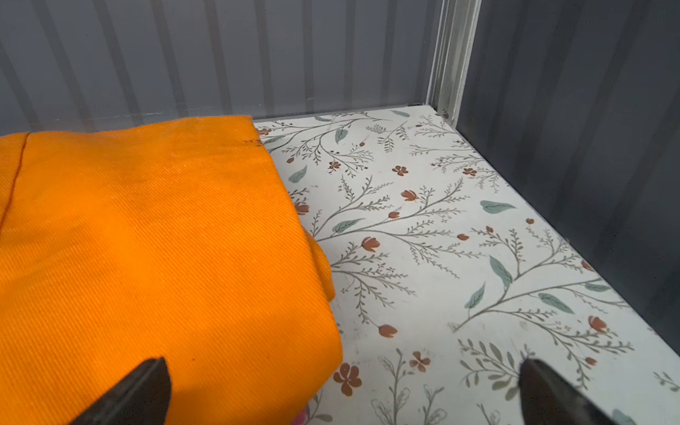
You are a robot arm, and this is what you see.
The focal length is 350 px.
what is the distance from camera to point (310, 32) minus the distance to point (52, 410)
11 inches
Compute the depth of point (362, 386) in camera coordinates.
8 inches
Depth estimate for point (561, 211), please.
13 inches
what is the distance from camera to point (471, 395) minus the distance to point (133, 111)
-9 inches
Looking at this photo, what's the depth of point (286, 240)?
7 inches
